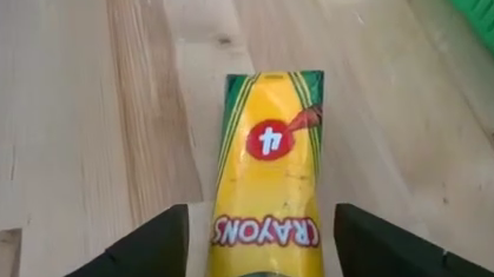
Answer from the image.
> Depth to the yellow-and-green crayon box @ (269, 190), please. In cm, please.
~10.9cm
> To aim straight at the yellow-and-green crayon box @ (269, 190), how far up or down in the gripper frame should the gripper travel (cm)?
up: 0.8cm
